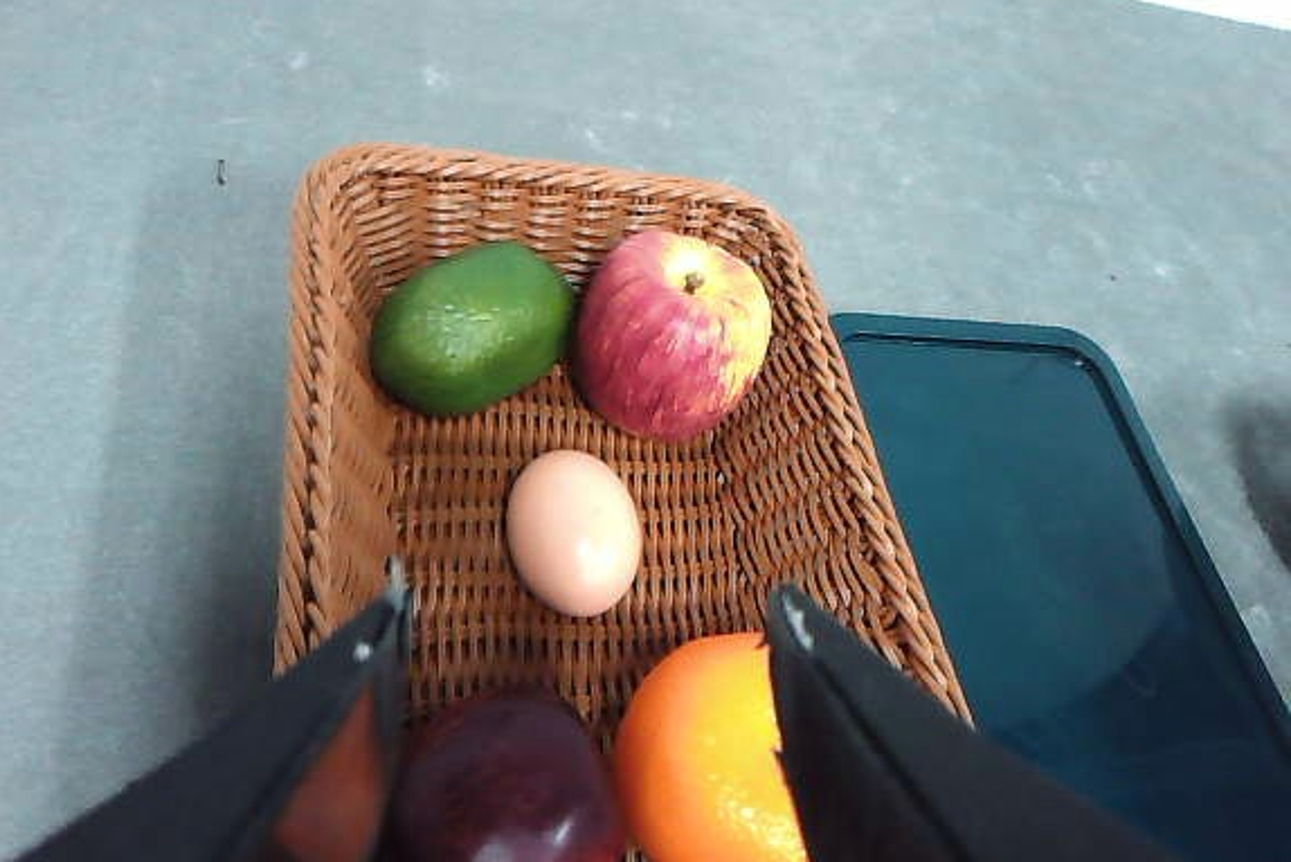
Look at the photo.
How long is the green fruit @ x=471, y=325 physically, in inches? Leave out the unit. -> 3.0
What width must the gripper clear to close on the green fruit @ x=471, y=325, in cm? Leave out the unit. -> 5.2
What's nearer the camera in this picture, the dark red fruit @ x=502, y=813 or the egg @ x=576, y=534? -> dark red fruit
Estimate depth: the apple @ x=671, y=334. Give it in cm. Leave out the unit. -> 35.1
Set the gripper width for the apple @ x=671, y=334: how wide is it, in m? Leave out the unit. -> 0.069
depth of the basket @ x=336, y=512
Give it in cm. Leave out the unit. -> 29.7
